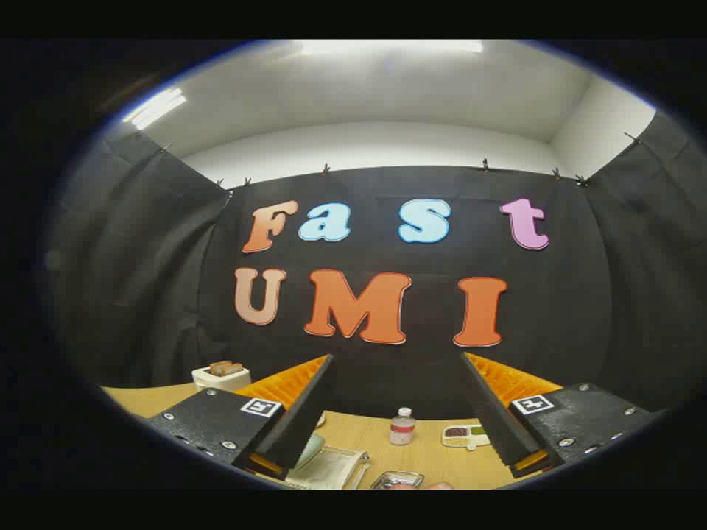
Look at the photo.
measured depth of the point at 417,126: 56 inches
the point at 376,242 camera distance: 33 inches
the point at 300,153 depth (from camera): 59 inches
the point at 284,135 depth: 63 inches
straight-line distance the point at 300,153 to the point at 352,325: 55 inches
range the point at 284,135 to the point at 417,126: 40 inches
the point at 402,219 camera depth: 32 inches
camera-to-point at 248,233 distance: 41 inches
